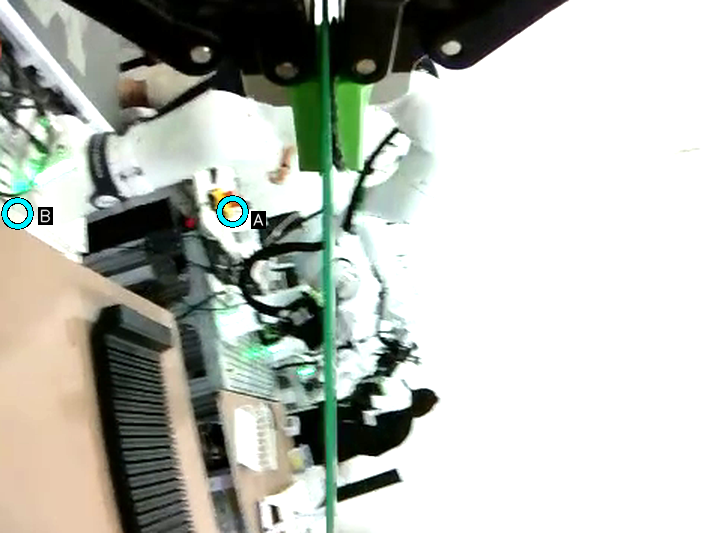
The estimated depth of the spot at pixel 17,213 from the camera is 0.7 metres.
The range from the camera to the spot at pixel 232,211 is 2.3 metres.
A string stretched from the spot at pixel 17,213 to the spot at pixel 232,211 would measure 1.5 metres.
